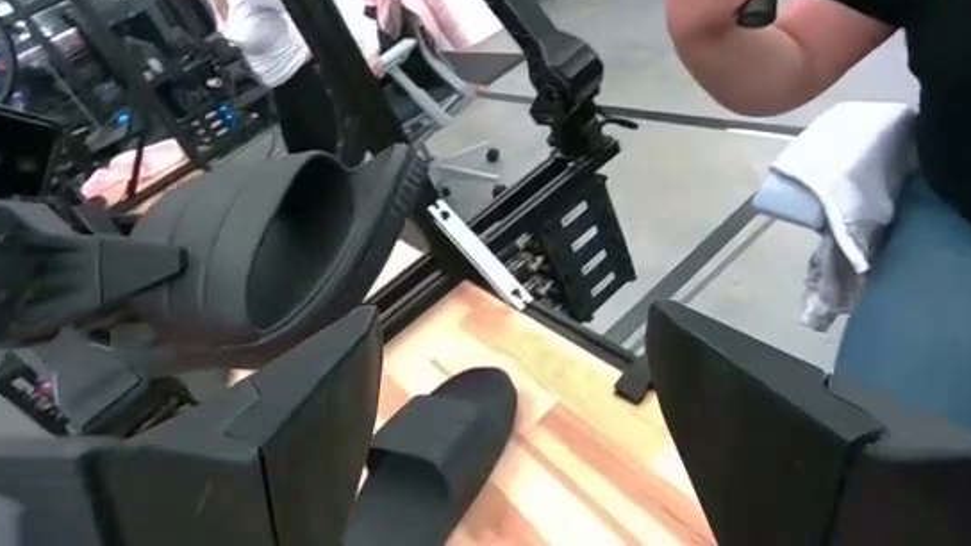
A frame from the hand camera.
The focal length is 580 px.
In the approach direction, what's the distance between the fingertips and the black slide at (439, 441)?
269 millimeters more.
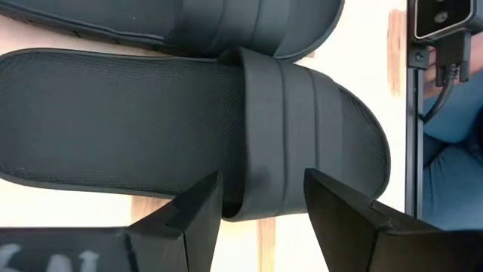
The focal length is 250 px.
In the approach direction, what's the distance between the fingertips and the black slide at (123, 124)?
43 millimeters more.
